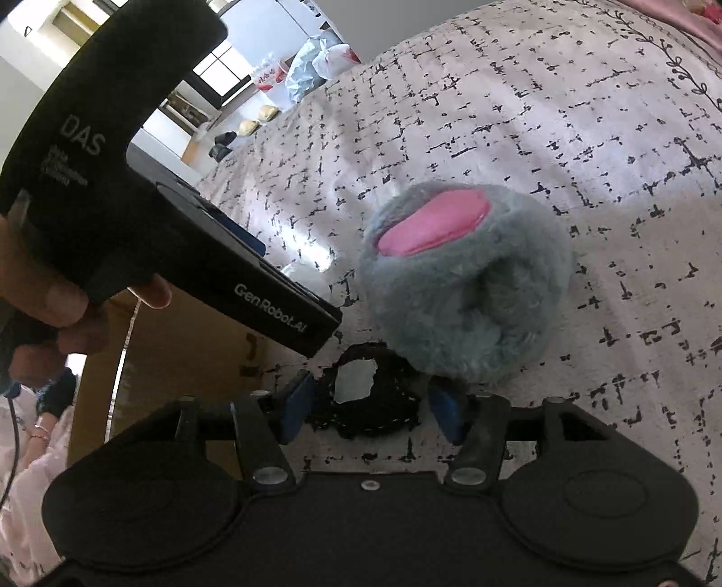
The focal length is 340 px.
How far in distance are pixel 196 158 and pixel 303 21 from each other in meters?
1.352

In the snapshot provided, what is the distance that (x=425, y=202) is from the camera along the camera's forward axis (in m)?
0.130

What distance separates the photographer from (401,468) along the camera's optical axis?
5.69 inches

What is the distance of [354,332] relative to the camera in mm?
202

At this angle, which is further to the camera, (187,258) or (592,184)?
(592,184)

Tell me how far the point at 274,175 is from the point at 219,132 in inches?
99.42

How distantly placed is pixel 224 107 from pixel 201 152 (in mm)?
733

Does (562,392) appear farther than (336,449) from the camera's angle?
No

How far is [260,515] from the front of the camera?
4.5 centimetres

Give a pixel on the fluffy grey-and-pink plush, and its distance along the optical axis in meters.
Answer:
[465,280], 0.107 meters

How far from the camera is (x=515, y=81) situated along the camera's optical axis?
0.725ft

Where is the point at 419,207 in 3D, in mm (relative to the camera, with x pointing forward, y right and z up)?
(129, 20, 36)

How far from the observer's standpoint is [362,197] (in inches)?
10.35

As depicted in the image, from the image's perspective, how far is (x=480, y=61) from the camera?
25.3 cm

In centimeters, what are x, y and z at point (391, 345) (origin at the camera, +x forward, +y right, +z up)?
(12.7, 0.8, -1.8)

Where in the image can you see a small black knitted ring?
(375, 398)

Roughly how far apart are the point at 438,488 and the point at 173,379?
162mm

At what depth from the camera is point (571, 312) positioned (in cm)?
14.3

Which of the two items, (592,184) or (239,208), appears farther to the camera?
(239,208)
